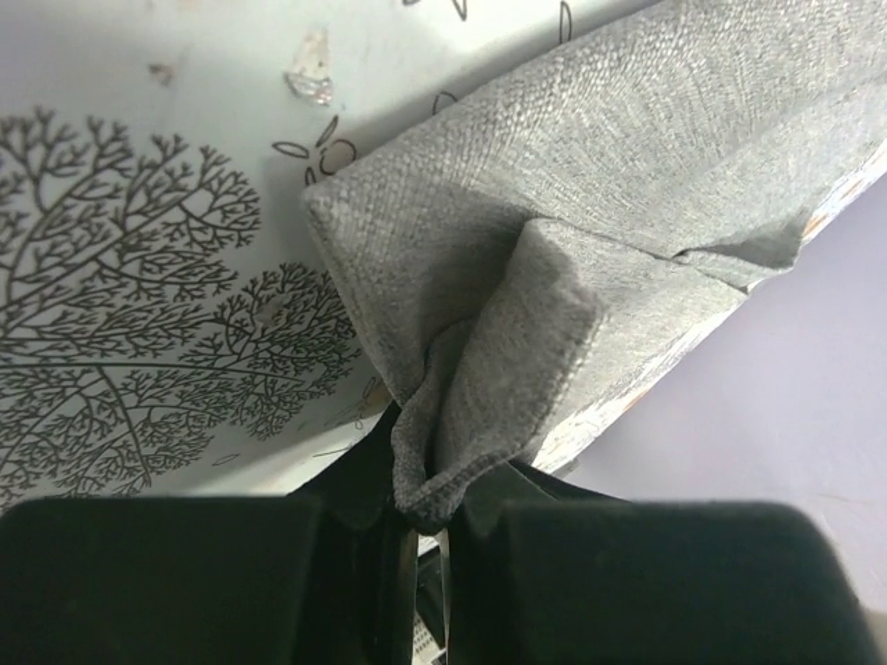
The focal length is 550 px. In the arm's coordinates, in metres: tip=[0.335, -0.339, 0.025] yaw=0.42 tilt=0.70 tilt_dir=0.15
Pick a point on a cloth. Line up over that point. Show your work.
Cloth: at (688, 96)
Where the gripper would land: (415, 389)
Gap right in the image ≈ 0.058 m
Gap up in the image ≈ 0.073 m
Image right, in the arm's axes = (cos(yaw), sin(yaw)) = (cos(0.42), sin(0.42)) = (0.913, 0.408)
Image up, in the arm's axes = (-sin(yaw), cos(yaw)) = (-0.408, 0.913)
Move = gap right × image right + gap up × image up = 0.058 × (0.913, 0.408) + 0.073 × (-0.408, 0.913) = (0.023, 0.090) m
Target = tip + move = (0.335, -0.339) + (0.023, 0.090) = (0.358, -0.249) m
Distance to move = √(0.023² + 0.090²) = 0.093 m
Lined up before the move (within 0.02 m)? 0.093 ≥ 0.02, so no
